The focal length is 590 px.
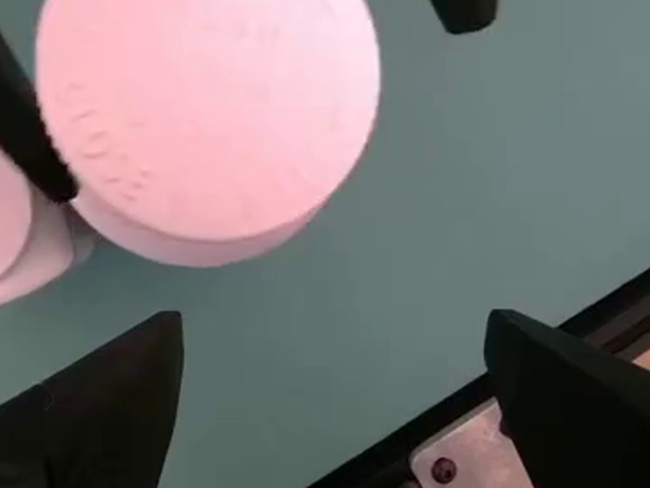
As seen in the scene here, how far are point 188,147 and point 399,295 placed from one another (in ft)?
0.541

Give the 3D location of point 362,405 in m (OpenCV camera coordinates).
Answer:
(0.014, 0.065, 0.238)

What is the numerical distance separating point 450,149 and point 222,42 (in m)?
0.168

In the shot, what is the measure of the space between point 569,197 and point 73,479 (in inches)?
9.56

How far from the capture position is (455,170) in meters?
0.243

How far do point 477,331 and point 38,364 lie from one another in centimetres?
17.4

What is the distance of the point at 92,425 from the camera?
65 millimetres

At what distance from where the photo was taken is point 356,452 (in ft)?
0.784

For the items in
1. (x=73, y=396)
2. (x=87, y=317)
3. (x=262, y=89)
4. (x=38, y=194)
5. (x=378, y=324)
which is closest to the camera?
(x=73, y=396)

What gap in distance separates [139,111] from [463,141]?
18.0cm

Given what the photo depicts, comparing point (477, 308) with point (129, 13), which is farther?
point (477, 308)

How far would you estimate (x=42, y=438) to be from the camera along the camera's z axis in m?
0.059

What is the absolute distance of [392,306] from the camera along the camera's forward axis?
239 mm

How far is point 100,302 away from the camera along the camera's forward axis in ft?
0.674

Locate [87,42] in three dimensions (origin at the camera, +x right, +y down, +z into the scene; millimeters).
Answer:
(-35, -29, 81)

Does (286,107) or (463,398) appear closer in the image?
(286,107)

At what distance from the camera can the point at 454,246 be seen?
0.805 feet

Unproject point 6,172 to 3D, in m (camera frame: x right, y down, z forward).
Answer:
(-0.072, -0.016, 0.125)

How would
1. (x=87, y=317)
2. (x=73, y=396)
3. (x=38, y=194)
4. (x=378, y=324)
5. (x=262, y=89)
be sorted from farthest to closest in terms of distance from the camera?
(x=378, y=324), (x=87, y=317), (x=38, y=194), (x=262, y=89), (x=73, y=396)

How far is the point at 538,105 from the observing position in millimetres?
252

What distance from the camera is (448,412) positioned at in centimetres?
24.6

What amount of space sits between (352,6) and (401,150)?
0.145 metres
